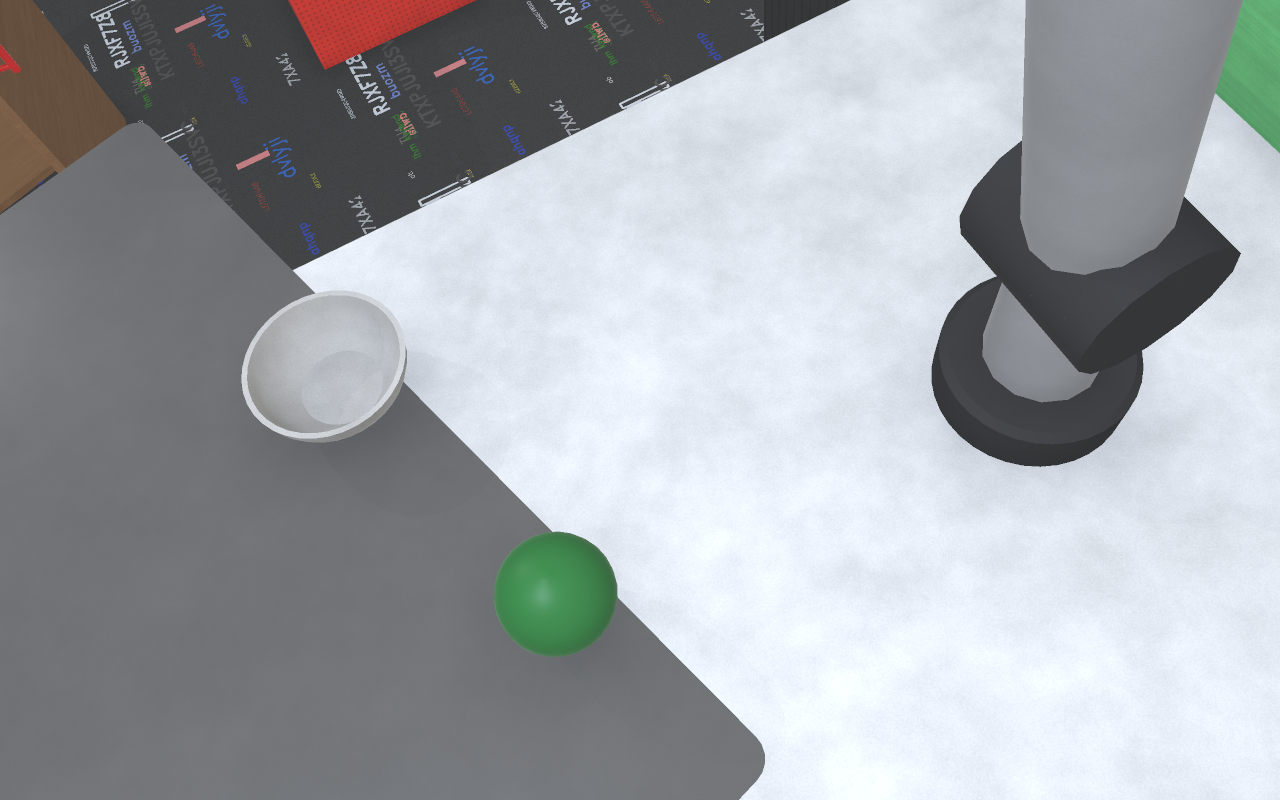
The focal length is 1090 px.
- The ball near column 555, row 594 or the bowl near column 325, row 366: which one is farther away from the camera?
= bowl
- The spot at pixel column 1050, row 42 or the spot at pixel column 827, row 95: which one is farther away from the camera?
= spot at pixel column 827, row 95
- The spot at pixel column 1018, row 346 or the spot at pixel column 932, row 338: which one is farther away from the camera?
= spot at pixel column 932, row 338
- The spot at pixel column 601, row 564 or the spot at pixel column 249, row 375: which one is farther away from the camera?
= spot at pixel column 249, row 375
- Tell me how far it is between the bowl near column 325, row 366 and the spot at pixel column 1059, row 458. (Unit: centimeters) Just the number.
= 38.4
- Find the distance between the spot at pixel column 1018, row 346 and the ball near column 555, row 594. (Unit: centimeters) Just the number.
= 23.2
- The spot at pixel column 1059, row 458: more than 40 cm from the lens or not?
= Yes.
